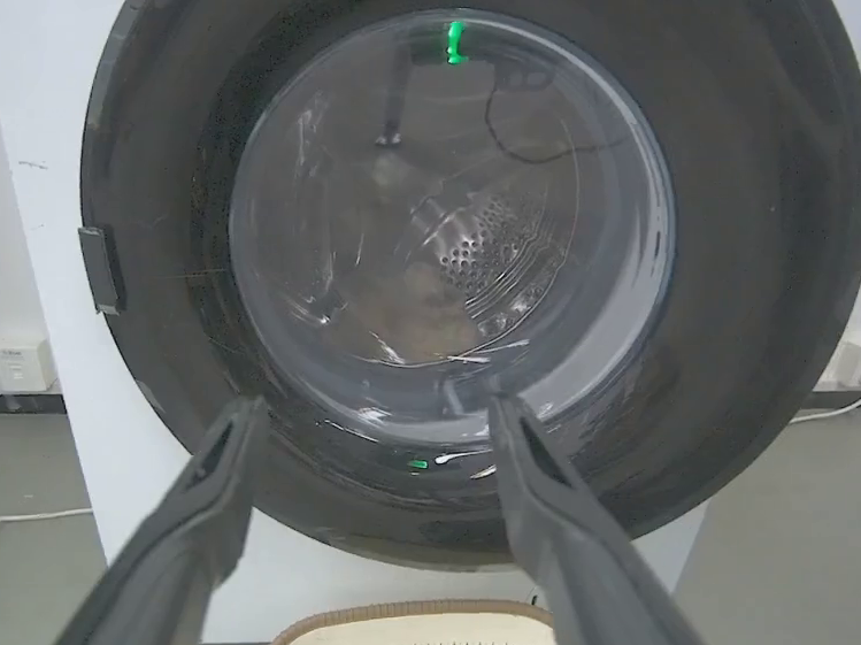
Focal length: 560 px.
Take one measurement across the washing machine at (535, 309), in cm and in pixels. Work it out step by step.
Actual size ≈ 57.2 cm
Edge pixels: (44, 309), (850, 309)
Apparent size = 850 − 44 = 806 px
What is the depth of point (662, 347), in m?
0.431
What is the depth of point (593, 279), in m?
0.455
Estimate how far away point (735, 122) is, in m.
0.350
